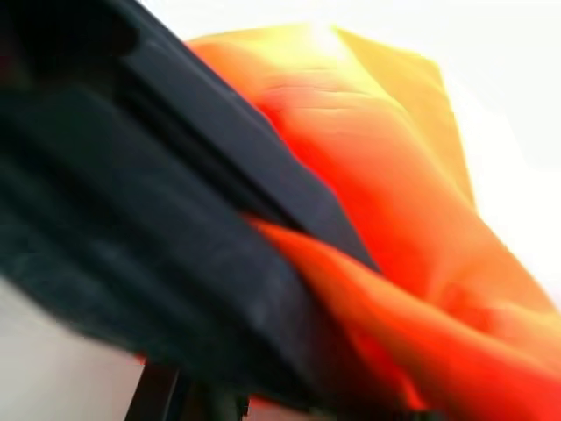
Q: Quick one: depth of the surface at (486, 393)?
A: 5.6 centimeters
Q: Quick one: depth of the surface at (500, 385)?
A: 5.6 centimeters
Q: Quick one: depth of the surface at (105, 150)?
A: 5.3 centimeters
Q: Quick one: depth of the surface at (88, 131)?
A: 5.3 centimeters
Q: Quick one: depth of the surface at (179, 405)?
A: 6.3 centimeters
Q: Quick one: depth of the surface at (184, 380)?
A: 6.4 centimeters
